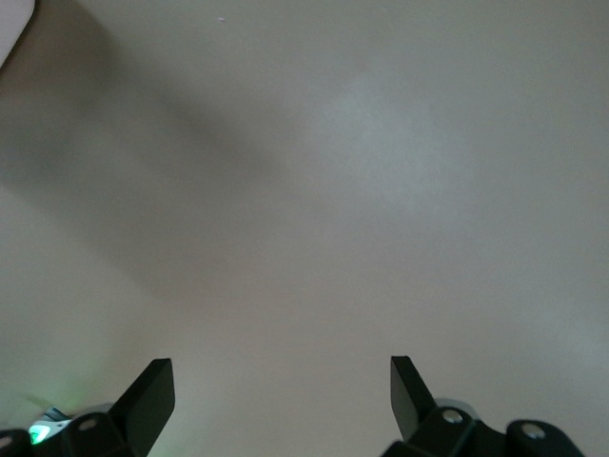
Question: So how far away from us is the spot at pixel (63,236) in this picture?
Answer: approximately 0.512 m

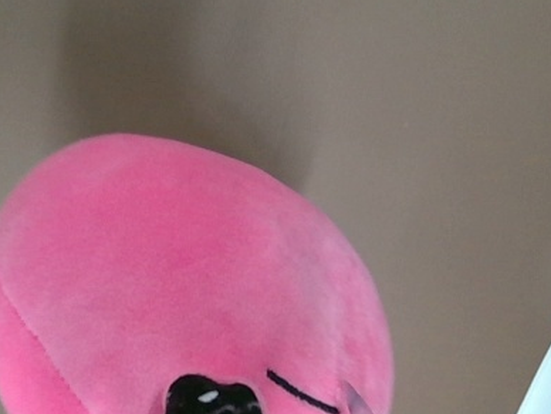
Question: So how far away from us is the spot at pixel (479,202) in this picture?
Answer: approximately 0.476 m

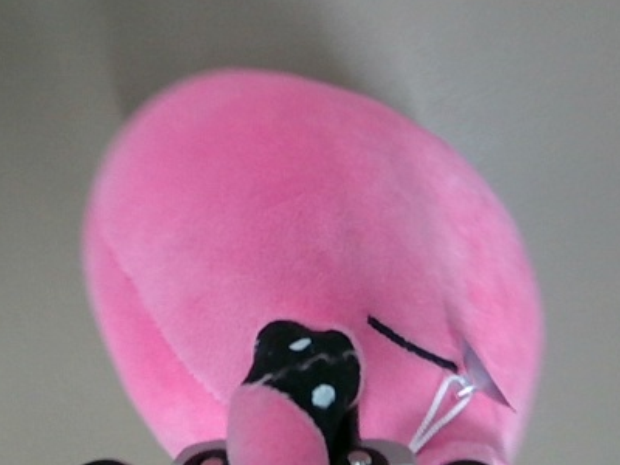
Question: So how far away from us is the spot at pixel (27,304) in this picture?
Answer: approximately 0.410 m

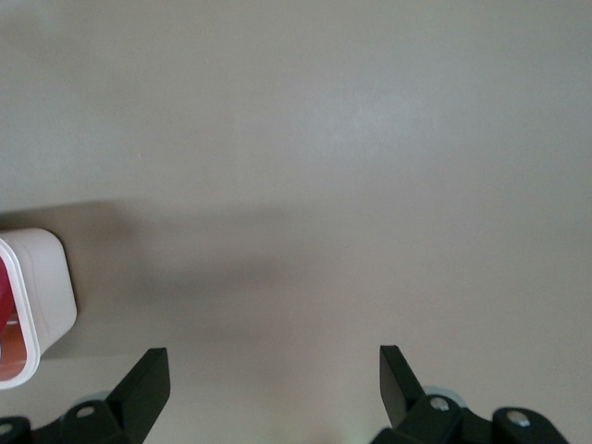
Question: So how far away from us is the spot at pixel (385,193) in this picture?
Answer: approximately 0.594 m

